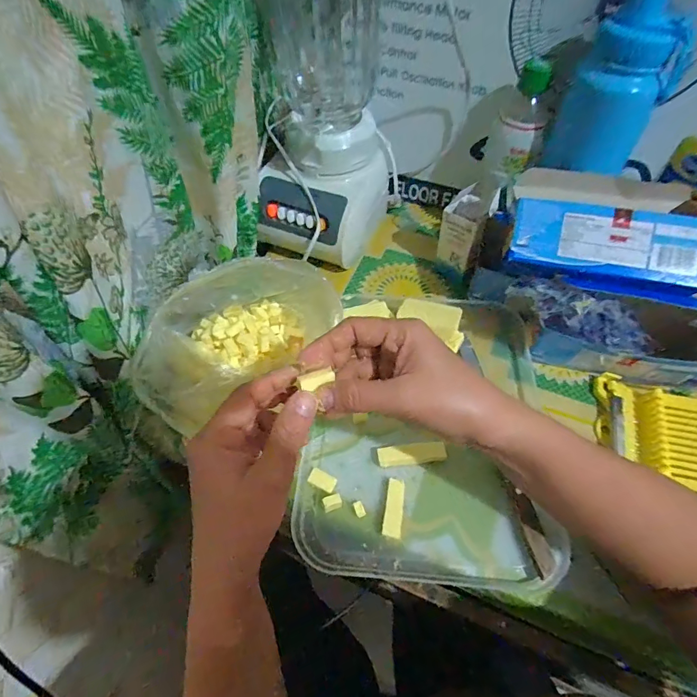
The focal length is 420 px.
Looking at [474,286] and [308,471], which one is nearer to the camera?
[308,471]

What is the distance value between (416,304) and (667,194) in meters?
0.272

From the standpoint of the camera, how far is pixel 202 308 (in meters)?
0.405

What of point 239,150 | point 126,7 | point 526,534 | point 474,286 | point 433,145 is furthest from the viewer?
point 433,145

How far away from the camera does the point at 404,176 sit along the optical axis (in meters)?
0.632

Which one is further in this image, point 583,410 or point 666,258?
point 583,410

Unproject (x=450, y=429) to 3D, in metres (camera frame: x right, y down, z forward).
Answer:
(0.064, 0.051, 0.265)

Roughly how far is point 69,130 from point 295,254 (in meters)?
0.335

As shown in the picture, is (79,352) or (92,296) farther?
(79,352)

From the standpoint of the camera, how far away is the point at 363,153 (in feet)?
1.693

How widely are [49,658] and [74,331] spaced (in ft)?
1.275

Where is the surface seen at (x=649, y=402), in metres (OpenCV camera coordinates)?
(0.307, 0.055, 0.429)

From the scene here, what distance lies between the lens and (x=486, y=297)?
1.719 ft

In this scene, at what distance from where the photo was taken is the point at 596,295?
40.1 cm

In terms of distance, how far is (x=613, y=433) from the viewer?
431 millimetres

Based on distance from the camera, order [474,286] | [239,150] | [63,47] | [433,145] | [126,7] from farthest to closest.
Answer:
[433,145]
[474,286]
[239,150]
[126,7]
[63,47]

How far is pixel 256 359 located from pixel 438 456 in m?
0.200

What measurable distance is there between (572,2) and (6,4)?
0.473m

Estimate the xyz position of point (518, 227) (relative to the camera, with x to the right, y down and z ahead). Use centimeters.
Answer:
(16.5, -11.8, 40.9)

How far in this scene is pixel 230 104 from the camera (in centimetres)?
34.5

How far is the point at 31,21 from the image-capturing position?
0.223 metres

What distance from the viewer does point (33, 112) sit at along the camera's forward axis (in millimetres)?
240

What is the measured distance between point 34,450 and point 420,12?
1.907 feet
